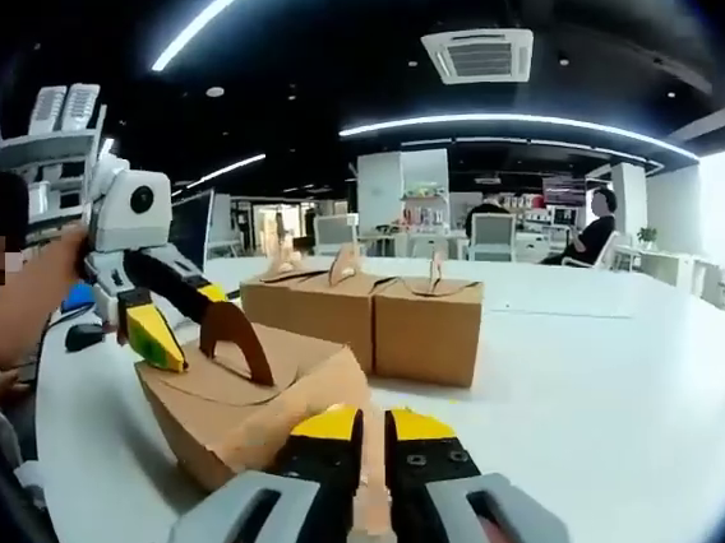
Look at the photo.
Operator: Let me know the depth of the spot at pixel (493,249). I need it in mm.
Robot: I'd say 2359 mm.
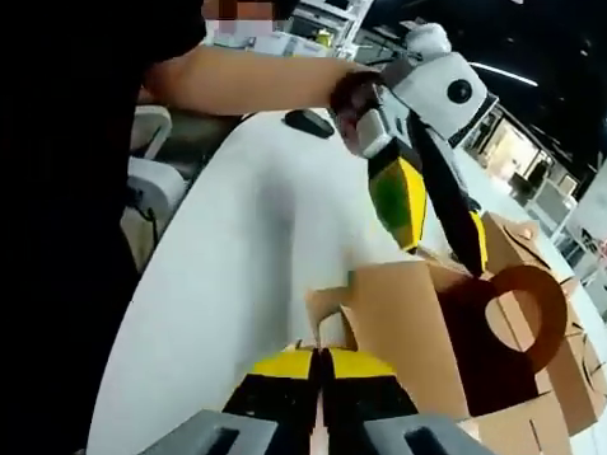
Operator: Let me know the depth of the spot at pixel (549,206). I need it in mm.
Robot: I'd say 1710 mm.
